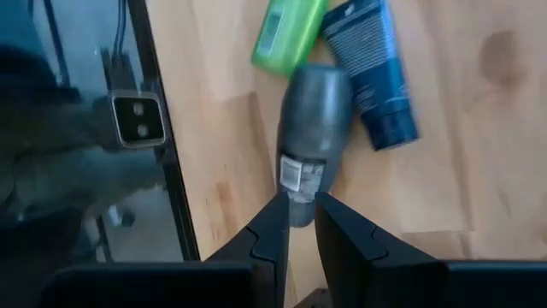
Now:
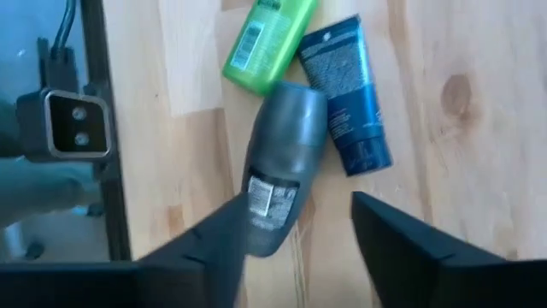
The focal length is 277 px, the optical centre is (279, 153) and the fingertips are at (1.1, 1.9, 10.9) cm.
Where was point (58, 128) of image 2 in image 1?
[123, 124]
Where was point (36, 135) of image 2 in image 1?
[108, 130]
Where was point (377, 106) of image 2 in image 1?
[402, 79]
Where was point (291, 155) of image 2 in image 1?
[317, 135]
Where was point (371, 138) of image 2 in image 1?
[396, 112]
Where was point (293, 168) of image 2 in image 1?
[319, 147]
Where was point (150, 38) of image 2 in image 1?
[188, 33]
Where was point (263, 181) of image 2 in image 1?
[293, 160]
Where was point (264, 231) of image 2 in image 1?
[298, 204]
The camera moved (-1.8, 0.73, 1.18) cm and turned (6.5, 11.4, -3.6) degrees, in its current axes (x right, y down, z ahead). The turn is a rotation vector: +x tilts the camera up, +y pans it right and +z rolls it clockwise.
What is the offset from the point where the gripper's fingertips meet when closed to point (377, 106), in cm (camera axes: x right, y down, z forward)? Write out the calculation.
In image 1: (402, 79)
Lens distortion: small
Corrected for the turn = (402, 79) rotated by (-6.5, -11.4, 3.6) degrees = (342, 121)
Shift in x = 342 - 377 = -35 px
Pixels from centre = 342 - 279 = 63 px
Depth = (focal length · move right - pixels from centre · move ahead) / shift = (277 · (-1.8) - 63 · 1.18) / (-35) = (-498.6 - 74.34) / (-35) = -572.94 / (-35) = 16.4 cm
Right of the camera = (x - centre x) · depth / focal length = (377 - 279) · 16.4 / 277 = 5.8 cm
Down from the camera = (y - centre y) · depth / focal length = (106 - 153) · 16.4 / 277 = -2.8 cm
From the fingertips = (right, down, depth) - fingertips = (5.8, -2.8, 16.4) - (1.1, 1.9, 10.9) = (4.7, -4.7, 5.5) cm
Would the fingertips close on that exact spot? no
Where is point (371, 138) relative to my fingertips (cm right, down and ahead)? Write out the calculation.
In image 1: (396, 112)
Lens distortion: small
Corrected for the turn = (396, 112) rotated by (-6.5, -11.4, 3.6) degrees = (336, 151)
Shift in x = 336 - 371 = -35 px
Pixels from centre = 336 - 279 = 57 px
Depth = (focal length · move right - pixels from centre · move ahead) / shift = (277 · (-1.8) - 57 · 1.18) / (-35) = (-498.6 - 67.26) / (-35) = -565.86 / (-35) = 16.2 cm
Right of the camera = (x - centre x) · depth / focal length = (371 - 279) · 16.2 / 277 = 5.4 cm
Down from the camera = (y - centre y) · depth / focal length = (138 - 153) · 16.2 / 277 = -0.9 cm
From the fingertips = (right, down, depth) - fingertips = (5.4, -0.9, 16.2) - (1.1, 1.9, 10.9) = (4.3, -2.8, 5.3) cm
Would the fingertips close on that exact spot? no
